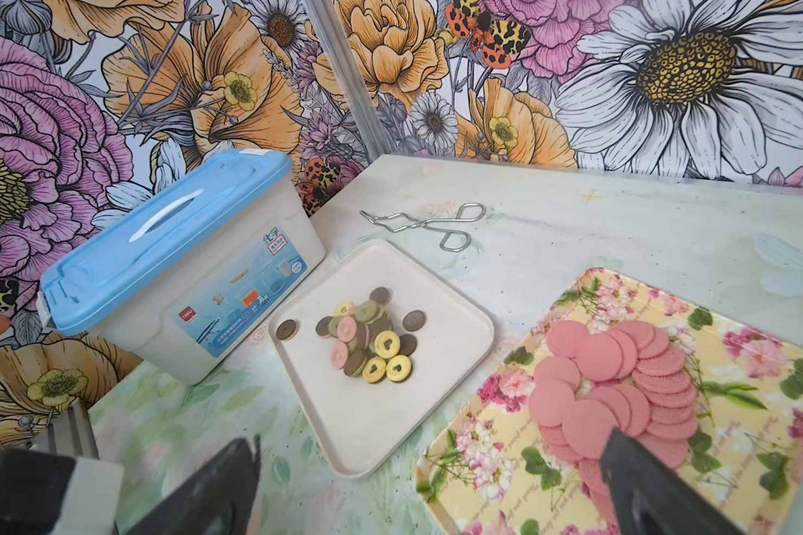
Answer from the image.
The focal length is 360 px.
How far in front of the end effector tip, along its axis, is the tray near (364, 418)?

Approximately 21.1 centimeters

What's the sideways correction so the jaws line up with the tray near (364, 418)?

7.6 centimeters left

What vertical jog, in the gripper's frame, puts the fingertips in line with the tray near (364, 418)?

24.4 centimeters down

